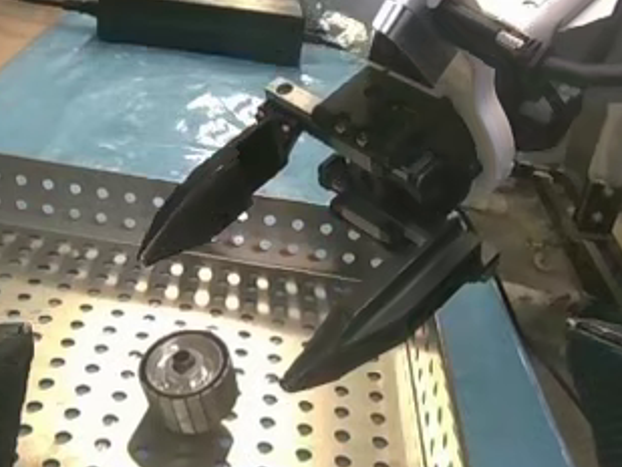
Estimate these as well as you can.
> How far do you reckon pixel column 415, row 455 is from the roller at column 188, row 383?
Straight line: 9.0 cm.
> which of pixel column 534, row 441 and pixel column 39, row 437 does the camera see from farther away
The more distant is pixel column 534, row 441.
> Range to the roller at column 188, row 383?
Roughly 28.1 cm.
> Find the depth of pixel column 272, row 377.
Around 32.6 cm.
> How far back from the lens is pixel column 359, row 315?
Approximately 25.3 cm.
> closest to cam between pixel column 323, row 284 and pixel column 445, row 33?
It's pixel column 445, row 33.
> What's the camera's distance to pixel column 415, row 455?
Looks like 29.7 cm.
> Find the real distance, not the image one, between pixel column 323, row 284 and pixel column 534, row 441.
Roughly 13.0 cm in a straight line.
